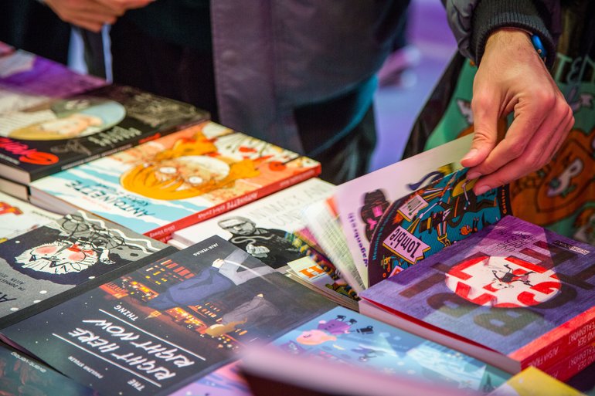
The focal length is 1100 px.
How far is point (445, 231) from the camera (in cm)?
84.8
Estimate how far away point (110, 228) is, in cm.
91.6
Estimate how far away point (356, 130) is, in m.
1.332
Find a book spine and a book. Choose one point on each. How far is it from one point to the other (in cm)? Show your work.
Book spine: at (231, 204), depth ≈ 96.6 cm
Book: at (175, 179), depth ≈ 99.9 cm
Difference in the image plane ≈ 5.8 cm
Depth difference = 99.9 − 96.6 = 3.3 cm
Distance = √(difference in the image plane² + depth difference²) = √(5.8² + 3.3²) = 6.7 cm
